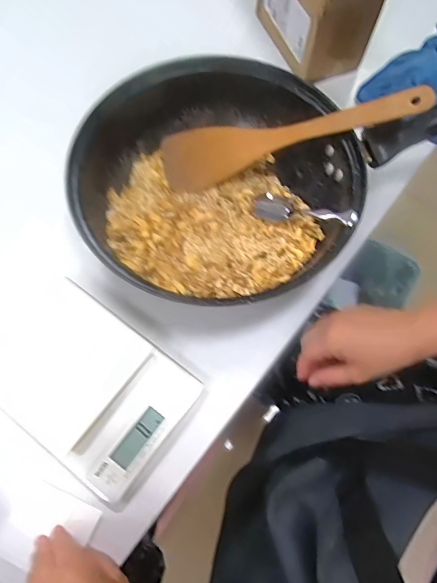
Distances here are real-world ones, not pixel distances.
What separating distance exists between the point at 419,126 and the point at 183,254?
301 mm

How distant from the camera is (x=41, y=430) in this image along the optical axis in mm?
470

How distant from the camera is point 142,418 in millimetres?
467

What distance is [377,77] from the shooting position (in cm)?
65.9

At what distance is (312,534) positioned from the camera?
47.5cm

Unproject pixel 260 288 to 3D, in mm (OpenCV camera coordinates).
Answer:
(45, -4, 480)

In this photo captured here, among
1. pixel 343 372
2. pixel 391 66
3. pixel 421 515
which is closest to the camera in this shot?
pixel 421 515

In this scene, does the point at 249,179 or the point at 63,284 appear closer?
the point at 63,284

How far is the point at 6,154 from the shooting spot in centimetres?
60.4

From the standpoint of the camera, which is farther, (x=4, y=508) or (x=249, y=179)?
(x=249, y=179)

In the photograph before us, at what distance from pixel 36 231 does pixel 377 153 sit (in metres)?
0.42

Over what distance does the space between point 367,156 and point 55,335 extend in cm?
41.3

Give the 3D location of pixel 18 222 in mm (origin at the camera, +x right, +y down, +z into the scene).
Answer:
(-245, -85, 544)

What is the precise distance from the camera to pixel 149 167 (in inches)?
22.75

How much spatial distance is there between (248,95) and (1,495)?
538 mm

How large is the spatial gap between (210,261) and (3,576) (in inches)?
14.39

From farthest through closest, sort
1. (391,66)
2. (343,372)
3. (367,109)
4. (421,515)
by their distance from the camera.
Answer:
(391,66) > (367,109) > (343,372) > (421,515)

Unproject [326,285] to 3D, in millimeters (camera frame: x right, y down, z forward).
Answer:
(126, -8, 524)

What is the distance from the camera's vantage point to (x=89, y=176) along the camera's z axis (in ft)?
1.70

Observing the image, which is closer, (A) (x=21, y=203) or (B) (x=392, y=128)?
(B) (x=392, y=128)

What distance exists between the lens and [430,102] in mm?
471

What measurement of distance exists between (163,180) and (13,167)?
0.20 m

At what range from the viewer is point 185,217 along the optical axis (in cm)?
54.6
